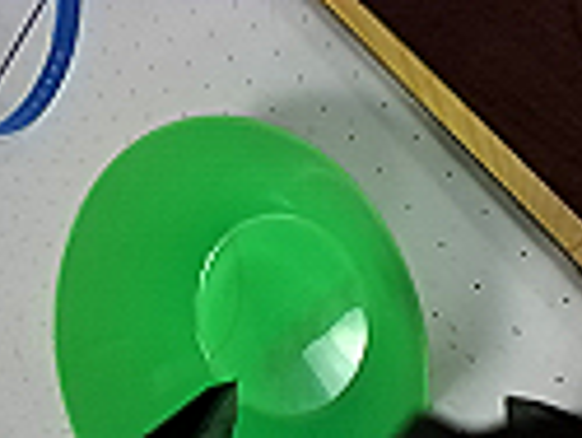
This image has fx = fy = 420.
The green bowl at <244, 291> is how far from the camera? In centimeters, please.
~25.4 centimeters
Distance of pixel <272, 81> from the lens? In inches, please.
~10.0 inches
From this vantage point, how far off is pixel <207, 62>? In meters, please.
~0.276 meters
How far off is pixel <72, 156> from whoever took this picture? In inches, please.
~13.4 inches
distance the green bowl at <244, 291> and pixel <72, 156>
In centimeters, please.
~19.3 centimeters
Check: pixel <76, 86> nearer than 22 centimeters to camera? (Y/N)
N
